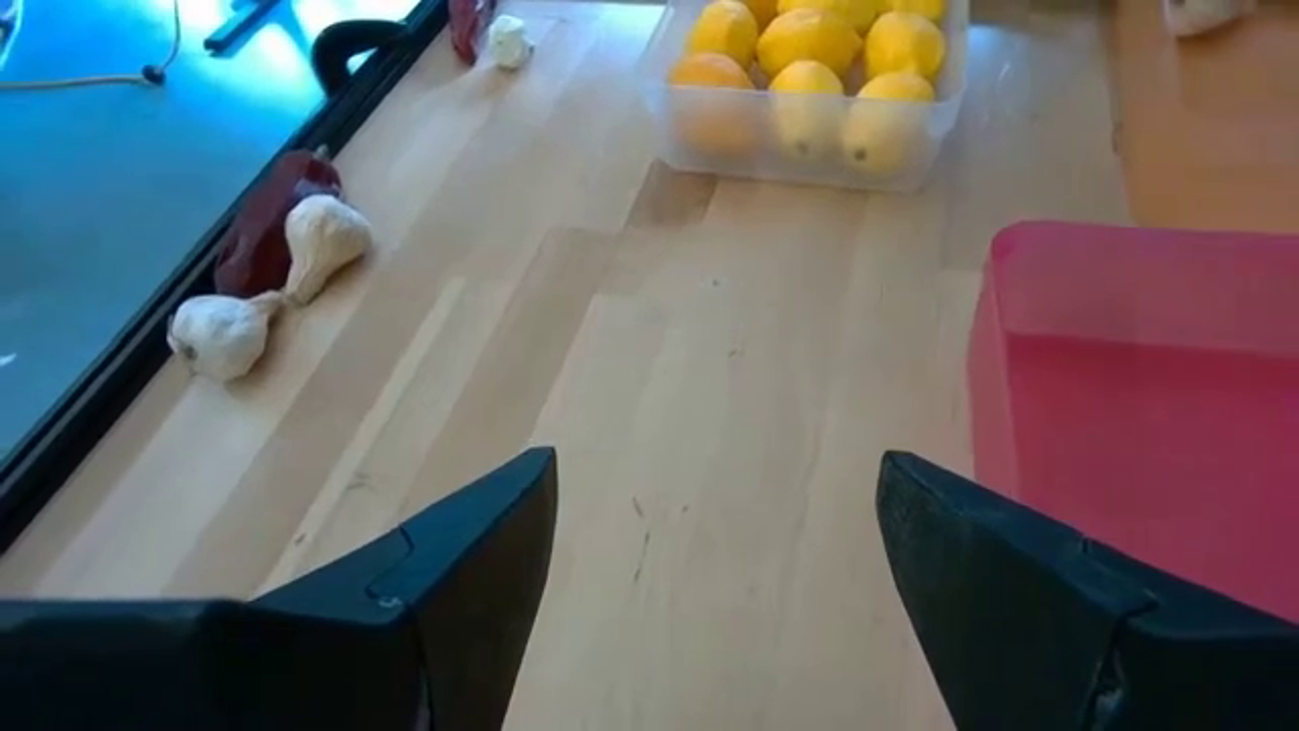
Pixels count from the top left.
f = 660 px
Query: Horizontally, relative to the garlic bulb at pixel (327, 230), is the yellow lemon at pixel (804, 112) left or right in the picture?
Result: right
Query: Robot gripper fingers open to 2 cm: is the yellow lemon narrow enough to fit between them? Write 1 for yes and 0 for no.
Result: 0
Query: Should the yellow lemon go down or up in the frame in order to reach the garlic bulb?
Result: down
